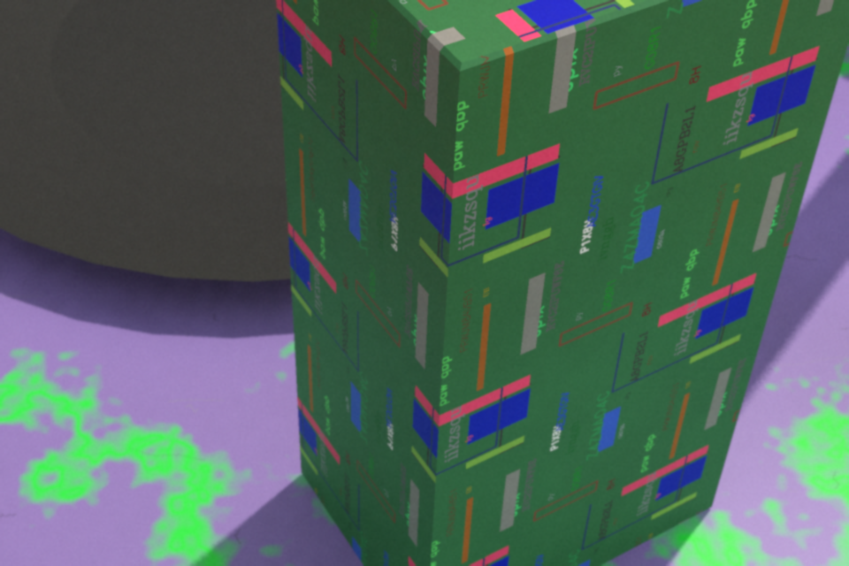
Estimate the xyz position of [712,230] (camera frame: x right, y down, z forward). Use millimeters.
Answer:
(58, -11, 280)

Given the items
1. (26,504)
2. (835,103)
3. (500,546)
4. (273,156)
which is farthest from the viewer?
(835,103)

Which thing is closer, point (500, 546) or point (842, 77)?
point (500, 546)

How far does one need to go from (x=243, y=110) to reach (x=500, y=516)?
0.216 metres

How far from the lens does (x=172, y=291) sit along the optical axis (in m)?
0.419

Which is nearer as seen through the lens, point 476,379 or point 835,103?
point 476,379

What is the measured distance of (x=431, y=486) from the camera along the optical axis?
28.8 centimetres

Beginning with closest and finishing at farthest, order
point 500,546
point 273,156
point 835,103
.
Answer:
point 500,546 → point 273,156 → point 835,103

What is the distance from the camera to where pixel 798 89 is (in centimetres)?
26.4

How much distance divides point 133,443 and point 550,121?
0.625 feet

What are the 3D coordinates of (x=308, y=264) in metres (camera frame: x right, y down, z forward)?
(-0.026, -0.004, 0.306)

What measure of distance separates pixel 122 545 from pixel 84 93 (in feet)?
0.613

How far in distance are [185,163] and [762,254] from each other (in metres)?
0.221

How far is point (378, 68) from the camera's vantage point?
23.8 centimetres

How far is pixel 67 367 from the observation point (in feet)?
1.299

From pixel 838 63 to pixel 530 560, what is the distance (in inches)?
5.37

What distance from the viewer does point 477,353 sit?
0.862ft

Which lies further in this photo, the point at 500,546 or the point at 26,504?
the point at 26,504

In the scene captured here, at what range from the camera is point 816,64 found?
26.2cm

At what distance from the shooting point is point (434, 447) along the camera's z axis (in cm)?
27.8

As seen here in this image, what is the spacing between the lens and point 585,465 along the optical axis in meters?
0.315

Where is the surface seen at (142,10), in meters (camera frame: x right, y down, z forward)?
(-0.105, -0.101, 0.516)

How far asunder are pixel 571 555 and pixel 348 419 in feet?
0.221
